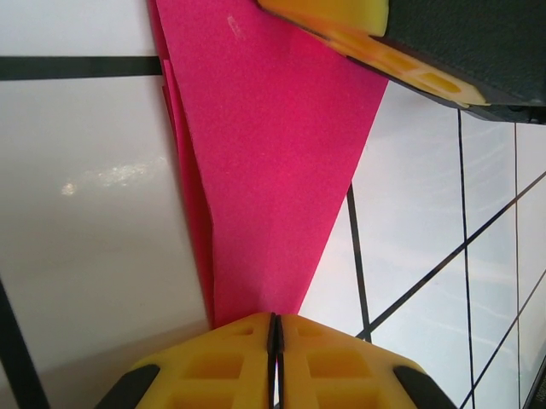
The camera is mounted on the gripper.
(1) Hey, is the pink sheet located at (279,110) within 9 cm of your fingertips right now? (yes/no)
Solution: yes
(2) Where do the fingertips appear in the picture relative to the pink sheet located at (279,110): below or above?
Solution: below
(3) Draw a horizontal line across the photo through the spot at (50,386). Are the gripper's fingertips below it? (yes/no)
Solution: no
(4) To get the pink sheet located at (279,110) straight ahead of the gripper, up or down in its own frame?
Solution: up
